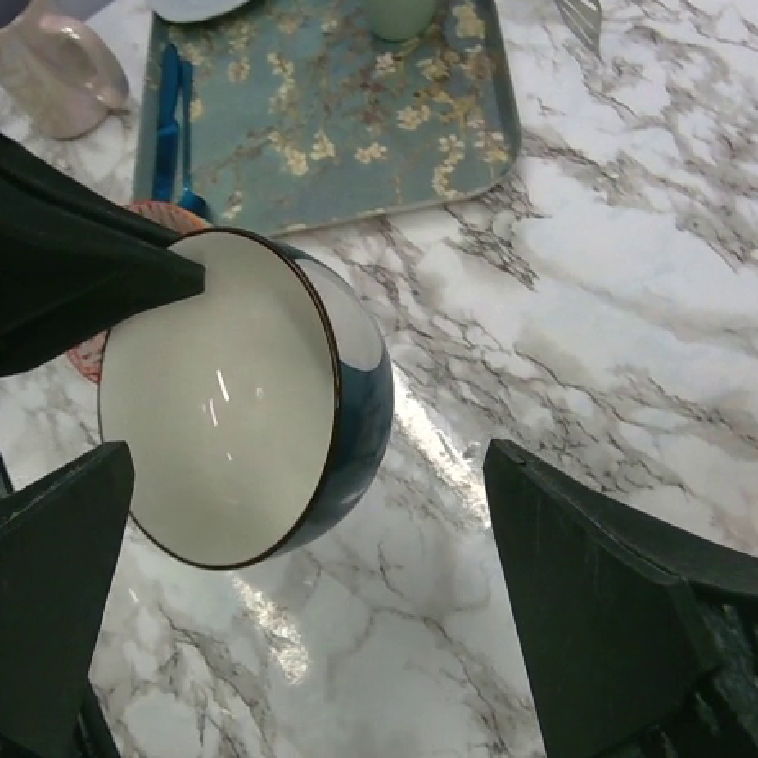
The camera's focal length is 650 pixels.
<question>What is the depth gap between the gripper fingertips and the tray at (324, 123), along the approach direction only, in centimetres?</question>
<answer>40</answer>
